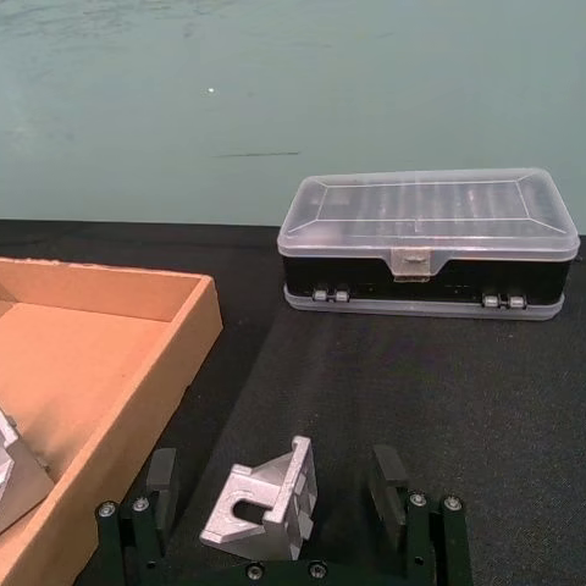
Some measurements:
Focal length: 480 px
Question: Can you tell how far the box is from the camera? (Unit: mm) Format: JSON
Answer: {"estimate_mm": 269}

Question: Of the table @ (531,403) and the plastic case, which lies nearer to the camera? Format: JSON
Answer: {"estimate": "table"}

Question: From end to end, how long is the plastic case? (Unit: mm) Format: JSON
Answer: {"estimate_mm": 154}

